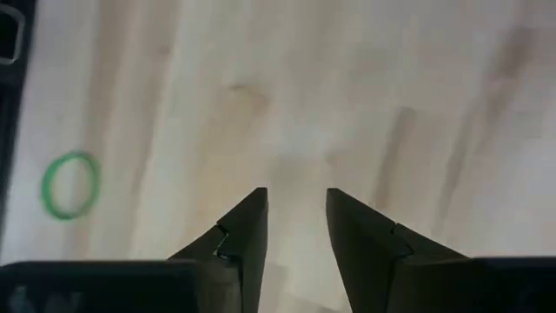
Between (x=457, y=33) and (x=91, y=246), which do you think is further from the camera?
(x=91, y=246)

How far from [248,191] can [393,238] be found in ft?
0.523

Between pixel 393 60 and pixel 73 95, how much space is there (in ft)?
0.874

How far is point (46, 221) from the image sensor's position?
0.852 ft

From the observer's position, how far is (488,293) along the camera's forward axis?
38 mm

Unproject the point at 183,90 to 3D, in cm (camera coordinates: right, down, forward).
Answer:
(-7.4, -5.1, 22.7)

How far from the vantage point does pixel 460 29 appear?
0.607 feet

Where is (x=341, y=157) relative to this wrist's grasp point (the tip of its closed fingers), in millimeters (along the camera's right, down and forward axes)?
(37, -17, 95)

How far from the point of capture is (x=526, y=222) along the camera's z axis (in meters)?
0.181

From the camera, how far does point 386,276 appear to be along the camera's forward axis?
64 millimetres

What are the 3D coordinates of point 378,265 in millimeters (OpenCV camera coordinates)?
(24, 26, 67)

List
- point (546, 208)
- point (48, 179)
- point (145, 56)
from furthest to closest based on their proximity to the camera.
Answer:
point (48, 179), point (145, 56), point (546, 208)

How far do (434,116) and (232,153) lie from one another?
0.146 metres

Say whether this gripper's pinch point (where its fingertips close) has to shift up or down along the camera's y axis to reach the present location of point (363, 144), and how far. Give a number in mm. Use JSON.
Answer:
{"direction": "up", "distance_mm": 26}

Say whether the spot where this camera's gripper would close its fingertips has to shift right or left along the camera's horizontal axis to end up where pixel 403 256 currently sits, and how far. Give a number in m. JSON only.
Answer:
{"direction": "right", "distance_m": 0.016}

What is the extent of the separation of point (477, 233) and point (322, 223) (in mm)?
102

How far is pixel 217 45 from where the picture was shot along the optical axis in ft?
0.721

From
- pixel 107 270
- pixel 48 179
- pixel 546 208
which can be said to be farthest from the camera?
pixel 48 179

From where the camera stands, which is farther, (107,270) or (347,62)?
(347,62)

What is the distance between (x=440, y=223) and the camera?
192 mm

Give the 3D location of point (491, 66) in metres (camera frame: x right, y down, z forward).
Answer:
(0.140, -0.057, 0.182)

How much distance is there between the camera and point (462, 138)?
0.615ft

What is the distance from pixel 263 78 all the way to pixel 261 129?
0.038 metres

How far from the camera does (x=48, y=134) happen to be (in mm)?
256

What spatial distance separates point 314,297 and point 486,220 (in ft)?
0.425

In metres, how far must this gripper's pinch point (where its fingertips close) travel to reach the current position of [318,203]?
0.103
